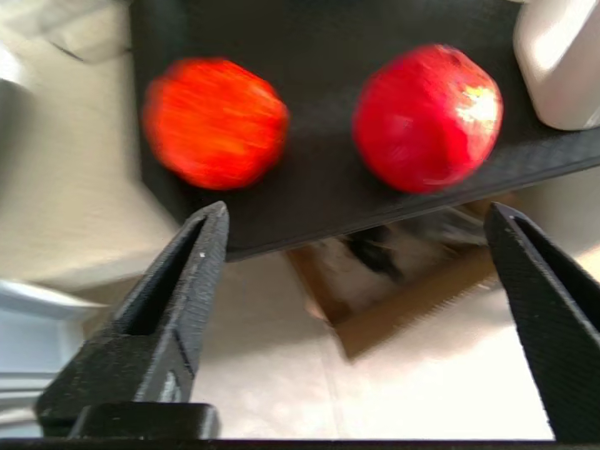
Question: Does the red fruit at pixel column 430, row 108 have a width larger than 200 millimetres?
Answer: no

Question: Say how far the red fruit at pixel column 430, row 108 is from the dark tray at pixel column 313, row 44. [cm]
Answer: My estimate is 15.9 centimetres.

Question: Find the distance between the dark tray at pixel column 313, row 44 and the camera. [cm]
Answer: 33.2 centimetres.

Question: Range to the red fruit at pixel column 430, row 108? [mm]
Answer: Approximately 214 millimetres.

